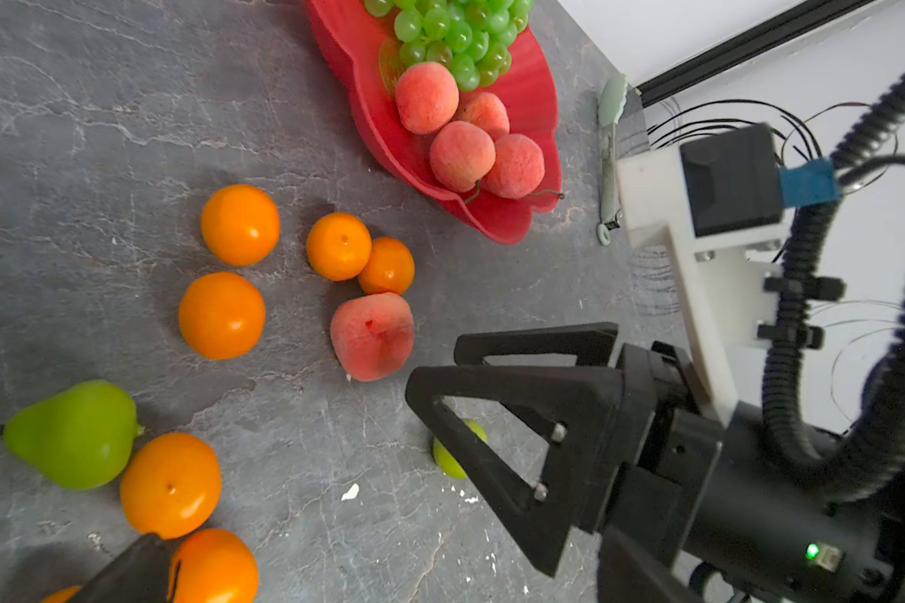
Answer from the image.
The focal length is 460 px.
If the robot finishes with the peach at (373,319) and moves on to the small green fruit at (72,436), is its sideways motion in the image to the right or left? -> Left.
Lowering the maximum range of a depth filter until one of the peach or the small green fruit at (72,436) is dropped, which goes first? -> The peach.
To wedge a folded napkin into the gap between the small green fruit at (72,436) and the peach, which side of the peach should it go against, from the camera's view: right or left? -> Left.
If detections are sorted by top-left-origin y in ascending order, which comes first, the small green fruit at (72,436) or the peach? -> The peach.
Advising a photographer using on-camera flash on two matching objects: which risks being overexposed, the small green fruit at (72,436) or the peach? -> The small green fruit.
